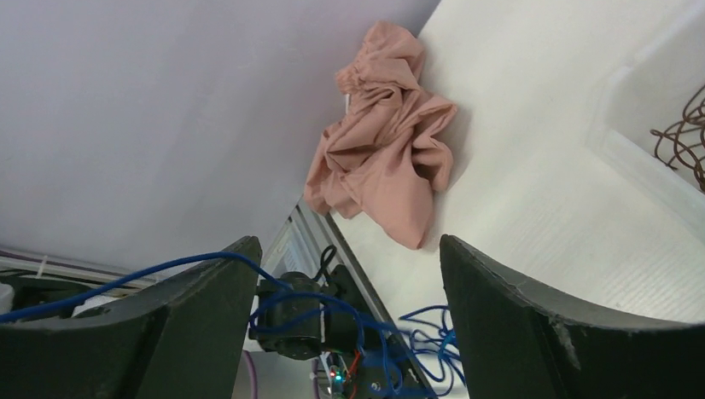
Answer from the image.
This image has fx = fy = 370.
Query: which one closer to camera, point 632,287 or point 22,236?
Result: It looks like point 632,287 is nearer.
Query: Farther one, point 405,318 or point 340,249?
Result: Point 340,249 is the more distant one.
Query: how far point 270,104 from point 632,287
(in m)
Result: It comes to 0.535 m.
